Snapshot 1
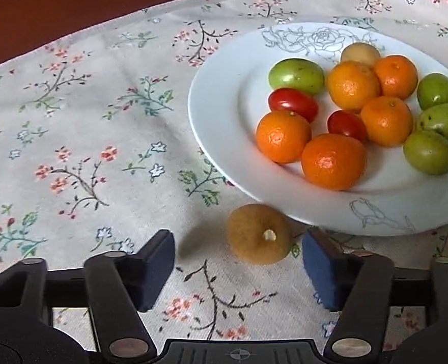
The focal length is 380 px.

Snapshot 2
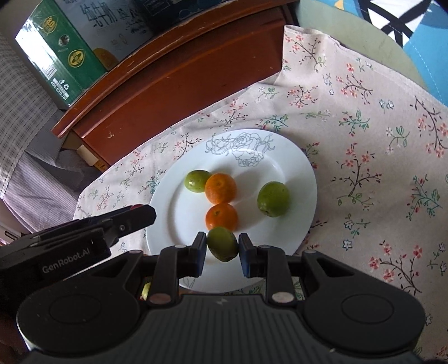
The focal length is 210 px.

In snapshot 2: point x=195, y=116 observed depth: 34.9cm
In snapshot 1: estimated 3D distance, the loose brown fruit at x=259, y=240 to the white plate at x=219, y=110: 9.7cm
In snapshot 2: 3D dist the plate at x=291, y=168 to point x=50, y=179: 59.8cm
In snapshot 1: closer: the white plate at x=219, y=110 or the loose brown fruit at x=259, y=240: the loose brown fruit
